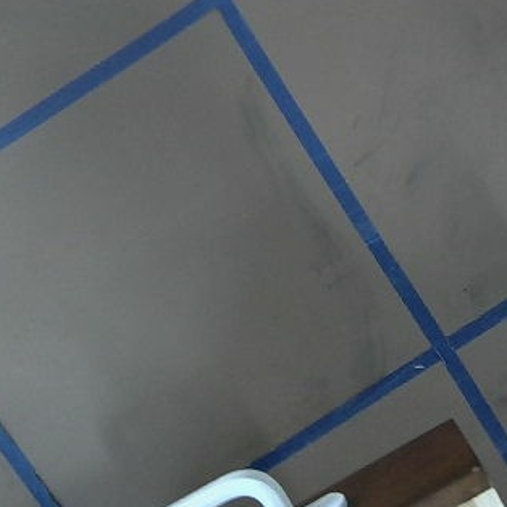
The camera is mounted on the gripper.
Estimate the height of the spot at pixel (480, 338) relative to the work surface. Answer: 0.000 m
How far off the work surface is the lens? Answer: 0.430 m
